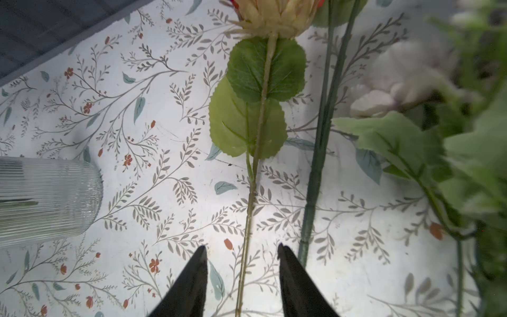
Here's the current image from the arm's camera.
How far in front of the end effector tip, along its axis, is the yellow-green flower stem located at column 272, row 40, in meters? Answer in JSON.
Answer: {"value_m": 0.109}
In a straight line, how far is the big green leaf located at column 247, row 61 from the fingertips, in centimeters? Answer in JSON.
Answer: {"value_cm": 13.9}
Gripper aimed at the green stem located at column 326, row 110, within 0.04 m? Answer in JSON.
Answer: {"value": false}
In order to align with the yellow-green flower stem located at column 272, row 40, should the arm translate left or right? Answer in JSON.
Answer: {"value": "right"}
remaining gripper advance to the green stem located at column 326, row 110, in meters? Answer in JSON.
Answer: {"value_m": 0.069}
